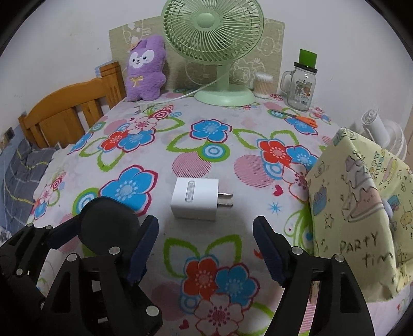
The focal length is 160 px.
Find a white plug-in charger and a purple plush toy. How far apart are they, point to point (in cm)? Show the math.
White plug-in charger: at (195, 200), depth ≈ 15.2 cm
Purple plush toy: at (145, 70), depth ≈ 35.7 cm
Gap across the image ≈ 36.6 cm
Depth gap = 35.7 - 15.2 = 20.5 cm
Straight-line distance = √(gap across the image² + depth gap²) = √(36.6² + 20.5²) = 42.0 cm
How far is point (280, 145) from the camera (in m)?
0.25
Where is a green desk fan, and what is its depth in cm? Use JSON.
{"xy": [219, 51], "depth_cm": 24.9}
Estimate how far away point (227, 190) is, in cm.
18.9
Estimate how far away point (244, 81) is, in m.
0.46
